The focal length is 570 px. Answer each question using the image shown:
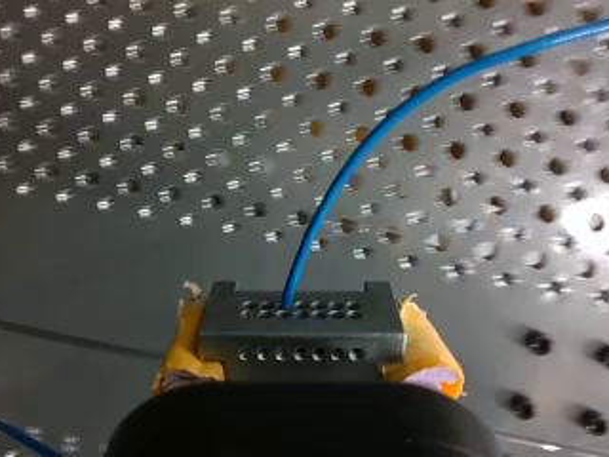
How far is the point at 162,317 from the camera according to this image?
26.9 cm

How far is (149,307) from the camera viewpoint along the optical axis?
10.58 inches

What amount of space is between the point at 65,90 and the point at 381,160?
0.14 meters

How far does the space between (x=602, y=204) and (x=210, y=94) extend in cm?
17.0

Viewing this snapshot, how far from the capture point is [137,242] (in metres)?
0.27

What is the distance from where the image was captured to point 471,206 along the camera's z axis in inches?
9.59

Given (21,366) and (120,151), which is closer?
(120,151)

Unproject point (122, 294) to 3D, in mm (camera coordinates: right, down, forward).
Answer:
(-86, 31, 270)

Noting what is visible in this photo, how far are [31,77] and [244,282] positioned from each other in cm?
13.4

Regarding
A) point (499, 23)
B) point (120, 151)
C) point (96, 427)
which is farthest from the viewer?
point (96, 427)

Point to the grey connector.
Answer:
(301, 322)

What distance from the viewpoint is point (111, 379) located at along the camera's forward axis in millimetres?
277

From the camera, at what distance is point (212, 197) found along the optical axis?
25.7 centimetres

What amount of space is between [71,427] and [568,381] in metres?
0.23

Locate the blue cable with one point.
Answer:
[351, 164]

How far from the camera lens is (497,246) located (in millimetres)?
244

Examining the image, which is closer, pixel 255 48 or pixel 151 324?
pixel 255 48

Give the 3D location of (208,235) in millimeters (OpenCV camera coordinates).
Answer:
(-44, 3, 260)

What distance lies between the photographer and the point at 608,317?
24.3cm
